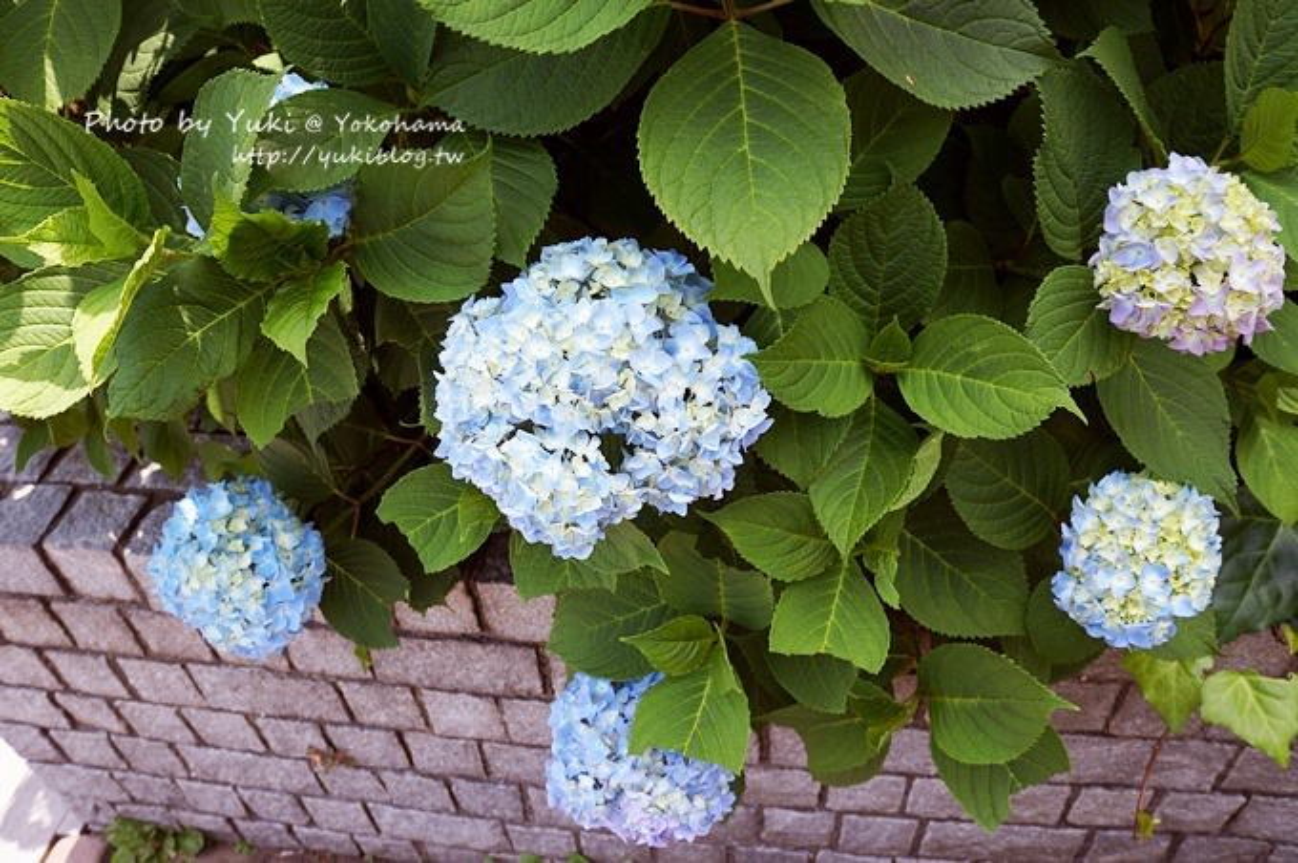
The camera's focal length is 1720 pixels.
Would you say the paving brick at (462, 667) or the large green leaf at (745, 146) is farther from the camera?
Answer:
paving brick
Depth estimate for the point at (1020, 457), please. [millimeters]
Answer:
1319
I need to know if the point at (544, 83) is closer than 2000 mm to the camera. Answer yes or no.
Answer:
Yes
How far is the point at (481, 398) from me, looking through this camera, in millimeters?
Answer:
1107
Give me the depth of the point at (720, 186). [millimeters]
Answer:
1060
